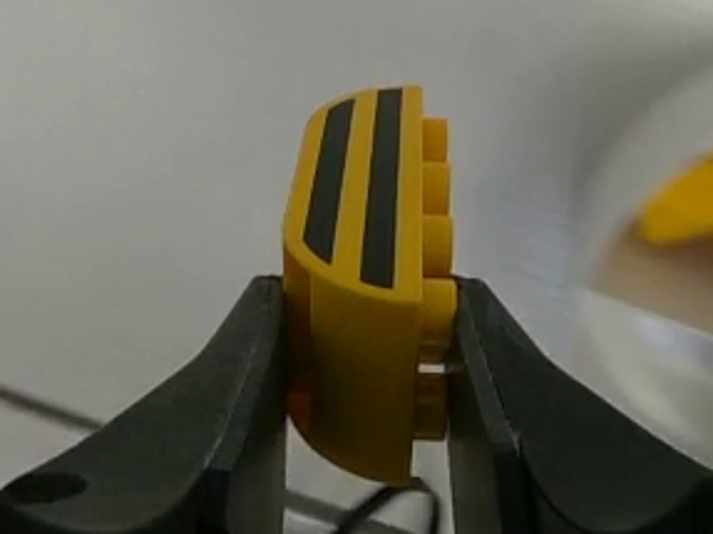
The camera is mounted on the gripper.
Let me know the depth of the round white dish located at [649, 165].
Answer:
24.7 centimeters
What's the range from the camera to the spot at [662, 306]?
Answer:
24.9 centimeters
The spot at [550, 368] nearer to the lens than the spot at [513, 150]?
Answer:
Yes
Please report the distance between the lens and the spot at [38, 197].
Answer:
38.5 centimeters
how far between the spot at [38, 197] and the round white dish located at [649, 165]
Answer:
24.2 centimeters
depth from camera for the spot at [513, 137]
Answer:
33.1 centimeters
